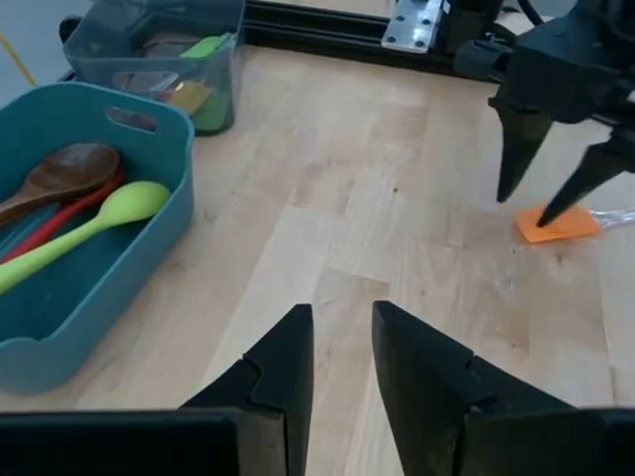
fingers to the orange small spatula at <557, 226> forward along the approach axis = 21.3 cm
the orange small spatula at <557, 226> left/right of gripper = right
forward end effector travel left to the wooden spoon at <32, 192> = 18.6 cm
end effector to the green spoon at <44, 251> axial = 13.8 cm
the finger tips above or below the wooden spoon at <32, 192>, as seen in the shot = below
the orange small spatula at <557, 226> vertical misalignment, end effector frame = down: 4.4 cm
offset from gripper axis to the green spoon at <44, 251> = left: 16.1 cm, down: 3.6 cm
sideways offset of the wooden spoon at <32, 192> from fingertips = left: 19.2 cm
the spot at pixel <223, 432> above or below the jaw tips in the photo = below
